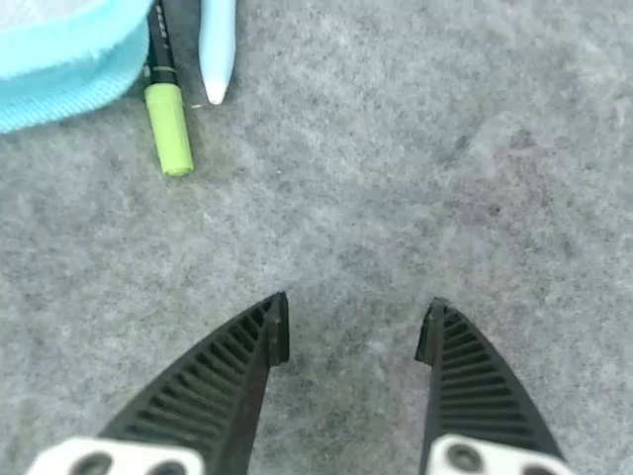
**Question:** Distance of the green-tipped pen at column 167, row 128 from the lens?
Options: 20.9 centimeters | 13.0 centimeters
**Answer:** 13.0 centimeters

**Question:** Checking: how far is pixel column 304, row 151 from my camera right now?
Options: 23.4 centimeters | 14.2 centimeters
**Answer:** 14.2 centimeters

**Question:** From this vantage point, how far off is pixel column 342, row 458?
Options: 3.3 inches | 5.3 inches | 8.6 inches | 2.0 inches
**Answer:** 5.3 inches

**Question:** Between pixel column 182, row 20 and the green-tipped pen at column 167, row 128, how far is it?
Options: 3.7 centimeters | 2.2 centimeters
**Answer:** 3.7 centimeters

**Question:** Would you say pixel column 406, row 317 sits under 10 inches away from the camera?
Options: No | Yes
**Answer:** Yes

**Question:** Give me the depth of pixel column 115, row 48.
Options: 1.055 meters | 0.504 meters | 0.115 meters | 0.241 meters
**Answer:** 0.115 meters

